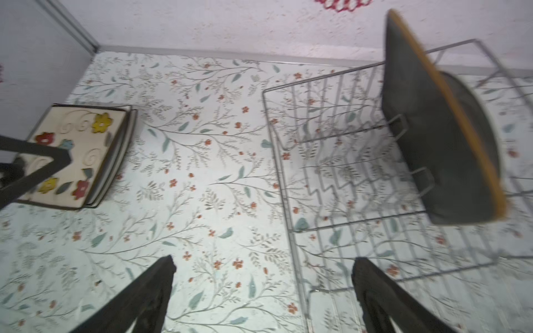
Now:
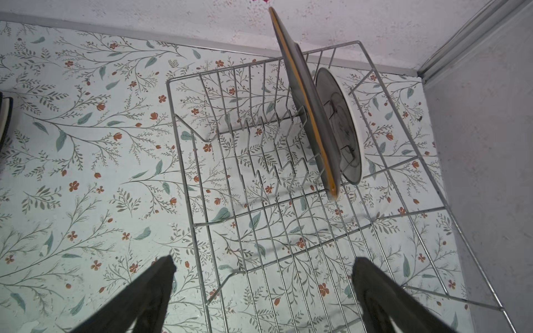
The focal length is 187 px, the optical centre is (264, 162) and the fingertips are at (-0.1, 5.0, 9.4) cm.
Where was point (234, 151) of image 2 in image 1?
[312, 161]
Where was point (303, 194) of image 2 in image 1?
[394, 215]
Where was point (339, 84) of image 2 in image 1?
[467, 86]
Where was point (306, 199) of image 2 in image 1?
[397, 220]
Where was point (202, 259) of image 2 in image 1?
[281, 268]
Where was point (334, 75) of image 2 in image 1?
[456, 77]
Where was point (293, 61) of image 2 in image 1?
[427, 59]
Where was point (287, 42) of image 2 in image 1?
[415, 41]
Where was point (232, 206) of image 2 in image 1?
[311, 217]
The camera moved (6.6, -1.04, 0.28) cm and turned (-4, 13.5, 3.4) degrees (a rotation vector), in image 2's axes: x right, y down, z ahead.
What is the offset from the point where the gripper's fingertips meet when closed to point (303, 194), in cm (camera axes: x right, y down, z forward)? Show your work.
Match in image 1: (394, 215)
Lens distortion: small
Corrected for the turn = (394, 215) rotated by (4, -13.5, -3.4) degrees = (338, 190)
Shift in x = 338 - 303 = 35 px
Pixels from centre = 338 - 264 = 74 px
Depth = (focal length * move right - pixels from centre * move ahead) / shift = (187 * 6.6 - 74 * 0.28) / 35 = (1234.2 - 20.72) / 35 = 1213.48 / 35 = 34.7 cm
Right of the camera ~ 7.3 cm
Down from the camera ~ 5.7 cm
Offset = (right, down, depth) - fingertips = (7.3, 5.7, 34.7) - (-0.1, 5.0, 9.4) = (7.4, 0.7, 25.3) cm
Would the fingertips close on that exact spot? no
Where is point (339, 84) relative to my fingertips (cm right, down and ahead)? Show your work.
Match in image 1: (467, 86)
Lens distortion: small
Corrected for the turn = (467, 86) rotated by (4, -13.5, -3.4) degrees = (389, 77)
Shift in x = 389 - 339 = 50 px
Pixels from centre = 389 - 264 = 125 px
Depth = (focal length * move right - pixels from centre * move ahead) / shift = (187 * 6.6 - 125 * 0.28) / 50 = (1234.2 - 35) / 50 = 1199.2 / 50 = 24.0 cm
Right of the camera ~ 9.6 cm
Down from the camera ~ -9.3 cm
Offset = (right, down, depth) - fingertips = (9.6, -9.3, 24.0) - (-0.1, 5.0, 9.4) = (9.7, -14.3, 14.6) cm
Would the fingertips close on that exact spot? no
